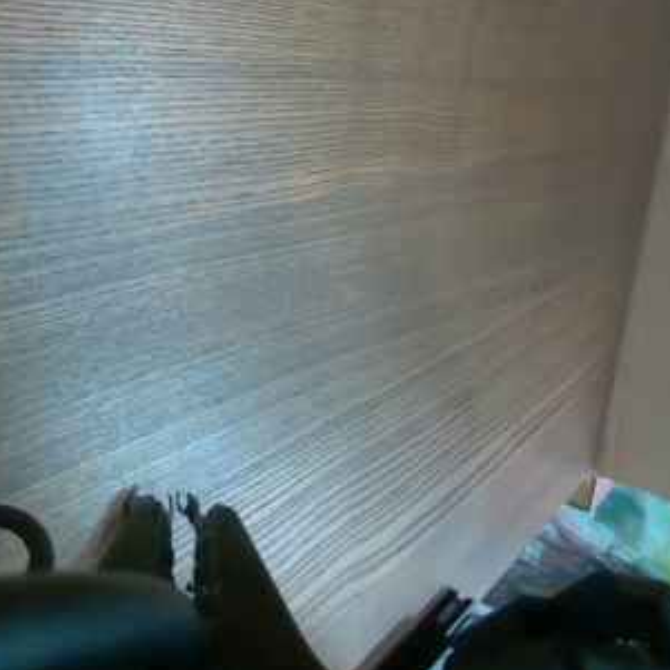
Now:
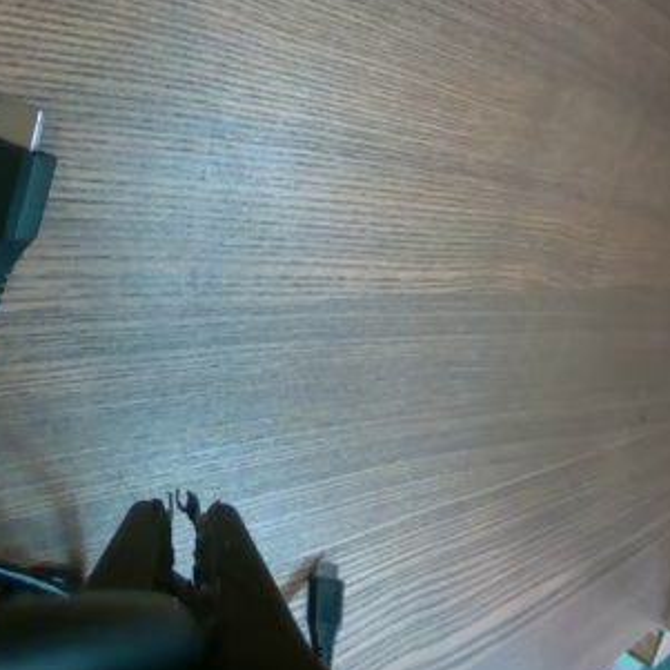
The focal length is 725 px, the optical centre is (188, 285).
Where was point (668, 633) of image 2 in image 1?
[600, 478]
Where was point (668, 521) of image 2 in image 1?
[582, 377]
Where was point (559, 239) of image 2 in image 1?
[417, 126]
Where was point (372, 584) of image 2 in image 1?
[297, 494]
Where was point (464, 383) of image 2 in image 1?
[348, 284]
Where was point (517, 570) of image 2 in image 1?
[442, 451]
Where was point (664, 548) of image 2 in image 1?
[582, 402]
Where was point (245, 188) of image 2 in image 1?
[63, 126]
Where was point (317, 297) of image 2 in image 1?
[169, 225]
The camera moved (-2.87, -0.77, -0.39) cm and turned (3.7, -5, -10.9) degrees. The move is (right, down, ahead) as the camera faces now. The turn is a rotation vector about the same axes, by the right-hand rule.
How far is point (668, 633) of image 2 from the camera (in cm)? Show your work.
Match in image 1: (600, 478)
Lens distortion: too large to triangulate
Estimated depth: about 81.2 cm
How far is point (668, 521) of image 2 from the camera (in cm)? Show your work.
Match in image 1: (582, 377)
Lens distortion: too large to triangulate
Estimated depth: about 67.3 cm
